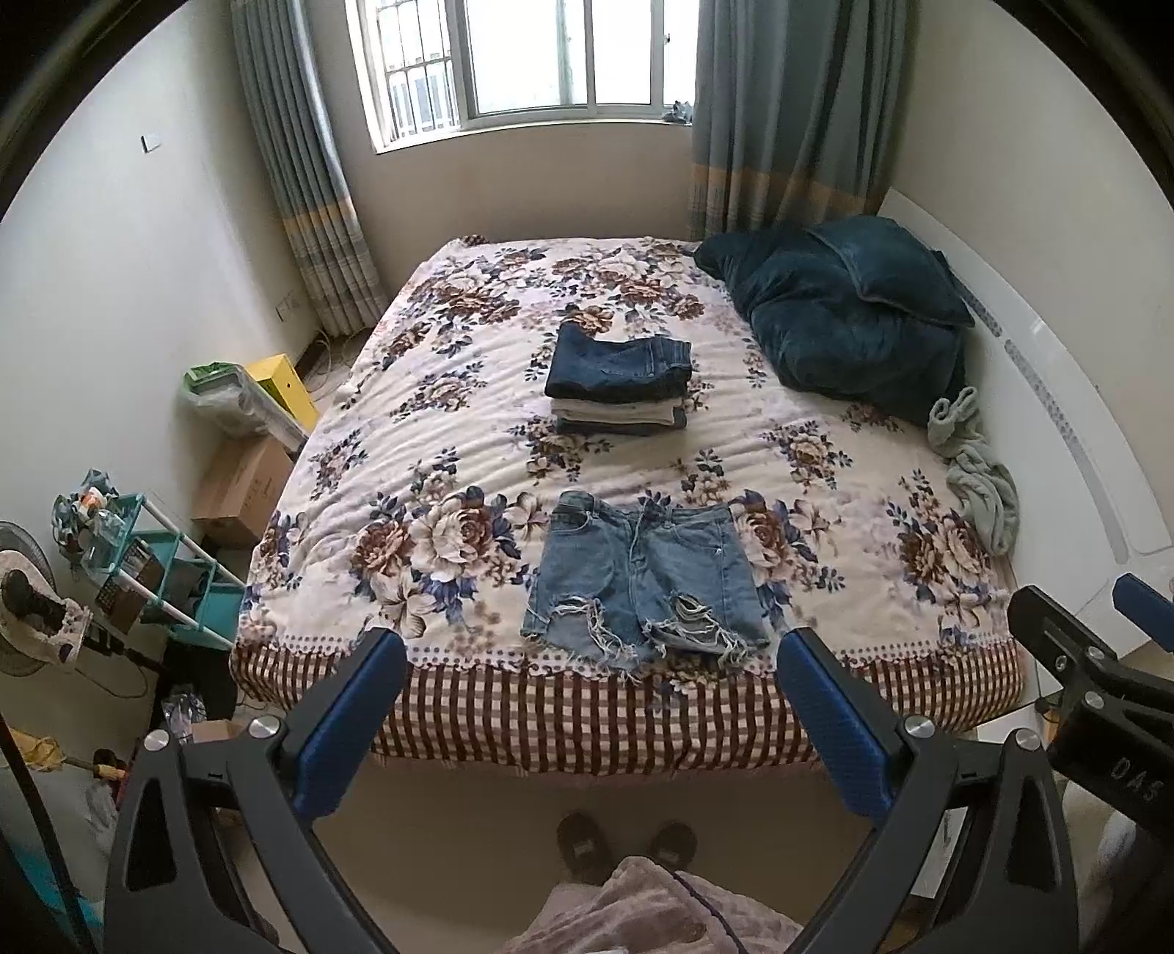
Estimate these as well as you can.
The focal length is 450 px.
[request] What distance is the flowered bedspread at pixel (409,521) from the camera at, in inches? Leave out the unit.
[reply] 36.2
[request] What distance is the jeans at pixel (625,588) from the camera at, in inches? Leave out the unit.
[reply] 32.2
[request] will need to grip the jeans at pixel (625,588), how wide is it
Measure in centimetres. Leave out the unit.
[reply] 41.5
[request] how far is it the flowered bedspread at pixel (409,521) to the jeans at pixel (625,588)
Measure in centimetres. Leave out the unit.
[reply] 48.1
